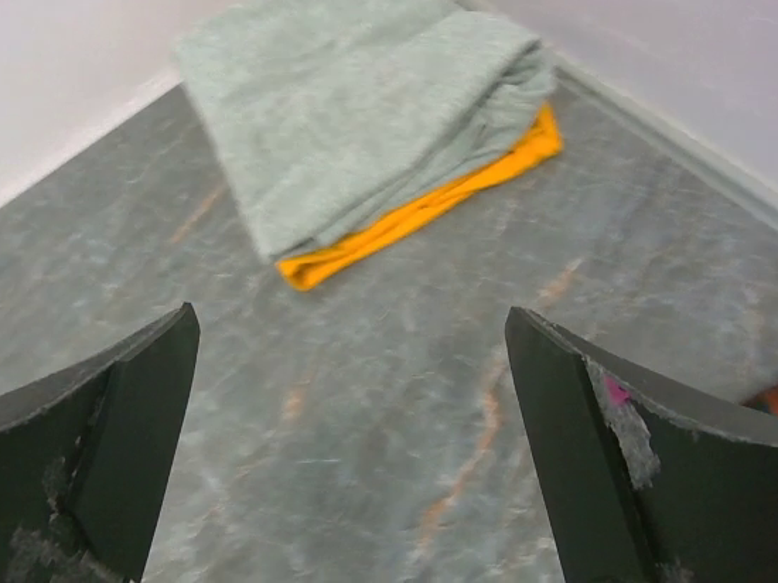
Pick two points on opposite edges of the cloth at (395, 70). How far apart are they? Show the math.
Actual size ≈ 20.0 cm
Endpoints: (226, 173), (489, 14)
Apparent size = sqrt((489 - 226)^2 + (173 - 14)^2) = 307 px
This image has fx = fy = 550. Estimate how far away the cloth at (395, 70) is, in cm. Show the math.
Depth = focal length * actual size / apparent size = 550 * 20.0 / 307 = 35.8 cm
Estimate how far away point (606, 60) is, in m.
0.390
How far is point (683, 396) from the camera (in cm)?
8.7
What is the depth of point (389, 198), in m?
0.344
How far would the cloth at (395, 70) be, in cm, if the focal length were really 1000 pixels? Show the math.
Depth = focal length * actual size / apparent size = 1000 * 20.0 / 307 = 65.1 cm
